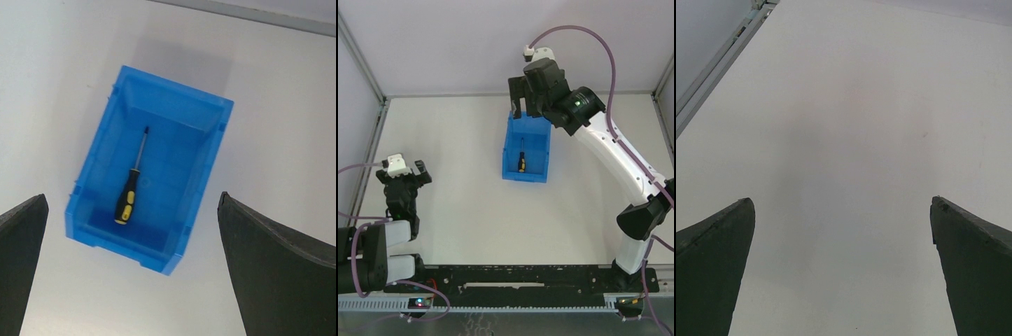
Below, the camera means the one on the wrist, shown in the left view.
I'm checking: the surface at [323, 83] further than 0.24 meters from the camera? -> Yes.
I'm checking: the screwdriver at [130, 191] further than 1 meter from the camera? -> No.
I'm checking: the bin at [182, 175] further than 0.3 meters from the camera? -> Yes.
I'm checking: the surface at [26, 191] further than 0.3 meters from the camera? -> Yes.
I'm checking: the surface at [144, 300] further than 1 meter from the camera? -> No.
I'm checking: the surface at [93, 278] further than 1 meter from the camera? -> No.
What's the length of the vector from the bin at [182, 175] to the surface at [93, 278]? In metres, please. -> 0.21
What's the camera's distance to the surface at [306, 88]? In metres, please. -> 0.52
